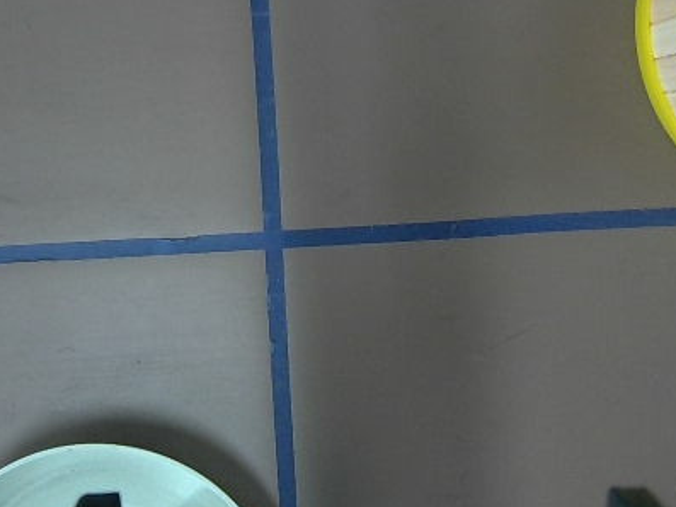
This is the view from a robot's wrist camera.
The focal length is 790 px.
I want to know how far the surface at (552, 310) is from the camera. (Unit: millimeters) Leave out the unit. 444
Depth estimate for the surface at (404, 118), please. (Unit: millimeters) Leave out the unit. 426
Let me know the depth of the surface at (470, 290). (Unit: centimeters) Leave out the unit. 44.1
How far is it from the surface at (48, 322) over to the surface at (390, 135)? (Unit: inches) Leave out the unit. 8.5
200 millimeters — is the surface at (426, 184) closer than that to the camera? no
